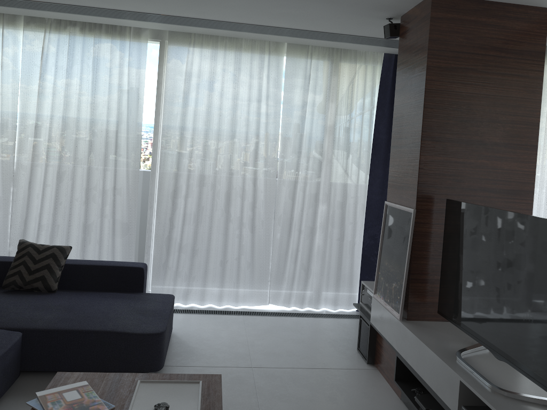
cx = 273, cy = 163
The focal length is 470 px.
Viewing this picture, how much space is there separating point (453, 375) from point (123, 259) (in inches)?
124

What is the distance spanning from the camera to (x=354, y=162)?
4650mm

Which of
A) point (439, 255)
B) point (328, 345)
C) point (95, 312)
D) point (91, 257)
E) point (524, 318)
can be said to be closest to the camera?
point (524, 318)

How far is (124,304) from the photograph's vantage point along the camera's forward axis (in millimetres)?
3419

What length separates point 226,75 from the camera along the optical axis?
14.7ft

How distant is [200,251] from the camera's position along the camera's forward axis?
4.48 meters

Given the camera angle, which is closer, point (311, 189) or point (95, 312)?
point (95, 312)

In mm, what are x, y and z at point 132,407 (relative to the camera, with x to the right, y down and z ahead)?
(-609, 1053, 2033)

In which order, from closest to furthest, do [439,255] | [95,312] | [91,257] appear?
[439,255] < [95,312] < [91,257]

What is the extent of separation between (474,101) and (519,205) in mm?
734

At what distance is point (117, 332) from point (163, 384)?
85 cm

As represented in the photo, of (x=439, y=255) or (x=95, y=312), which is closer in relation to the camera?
(x=439, y=255)

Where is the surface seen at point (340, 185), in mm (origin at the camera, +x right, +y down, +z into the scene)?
(651, 221, 4621)

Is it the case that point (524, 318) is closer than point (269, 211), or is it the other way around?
point (524, 318)

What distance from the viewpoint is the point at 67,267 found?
12.3 ft

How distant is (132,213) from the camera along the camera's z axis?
442 cm

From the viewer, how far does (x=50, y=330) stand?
293 centimetres

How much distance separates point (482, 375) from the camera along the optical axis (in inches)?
88.5

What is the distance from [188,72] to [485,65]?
2547 millimetres

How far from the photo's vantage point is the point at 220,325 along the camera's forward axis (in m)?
4.03

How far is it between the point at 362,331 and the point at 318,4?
244cm

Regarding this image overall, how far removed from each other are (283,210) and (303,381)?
69.5 inches

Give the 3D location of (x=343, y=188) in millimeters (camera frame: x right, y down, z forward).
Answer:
(677, 251, 4584)
